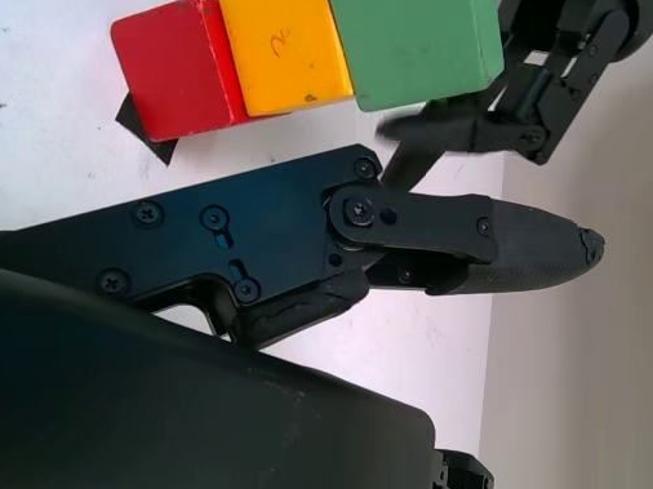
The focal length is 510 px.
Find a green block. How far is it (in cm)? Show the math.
Position in the image: (420, 34)
Opposite edges: (342, 44), (497, 25)
Size in the image = sqrt((497 - 342)^2 + (44 - 25)^2) = 156 px
True size ≈ 5.5 cm
Distance = focal length * true size / size in the image = 510 * 5.5 / 156 = 18.0 cm
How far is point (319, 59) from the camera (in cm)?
18.2
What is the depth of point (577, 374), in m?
0.64
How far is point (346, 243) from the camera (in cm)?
9.0
